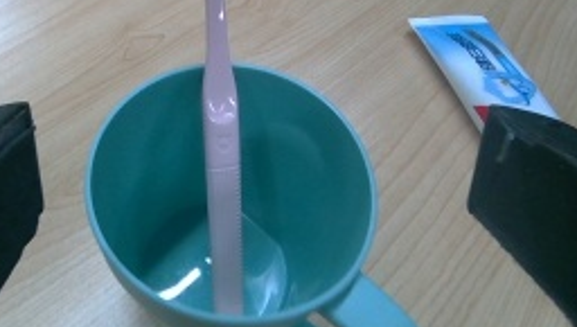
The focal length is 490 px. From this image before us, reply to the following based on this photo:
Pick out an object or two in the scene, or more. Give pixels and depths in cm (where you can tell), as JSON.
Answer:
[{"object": "pink toothbrush", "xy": [219, 89], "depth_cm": 15.9}, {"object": "teal mug", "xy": [251, 224]}]

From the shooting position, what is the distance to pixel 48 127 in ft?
0.825

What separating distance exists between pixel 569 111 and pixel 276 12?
0.193m

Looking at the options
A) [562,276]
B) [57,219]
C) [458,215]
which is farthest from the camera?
[458,215]

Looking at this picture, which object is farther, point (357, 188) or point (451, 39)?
point (451, 39)

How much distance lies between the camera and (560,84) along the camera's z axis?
1.099ft

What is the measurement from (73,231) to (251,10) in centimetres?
18.2

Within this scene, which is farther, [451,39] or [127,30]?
[451,39]

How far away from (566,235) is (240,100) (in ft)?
0.392

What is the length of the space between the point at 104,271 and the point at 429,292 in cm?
15.4

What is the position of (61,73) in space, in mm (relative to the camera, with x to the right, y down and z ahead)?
(-133, -53, 270)

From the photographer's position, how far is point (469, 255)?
0.860 ft

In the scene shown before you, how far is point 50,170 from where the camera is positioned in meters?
0.240

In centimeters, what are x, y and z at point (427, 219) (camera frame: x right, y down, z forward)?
(7.1, 2.9, 26.7)

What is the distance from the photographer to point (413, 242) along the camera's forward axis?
0.852ft

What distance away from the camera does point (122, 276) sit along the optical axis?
127 mm

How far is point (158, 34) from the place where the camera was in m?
0.297

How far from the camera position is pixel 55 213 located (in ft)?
0.753
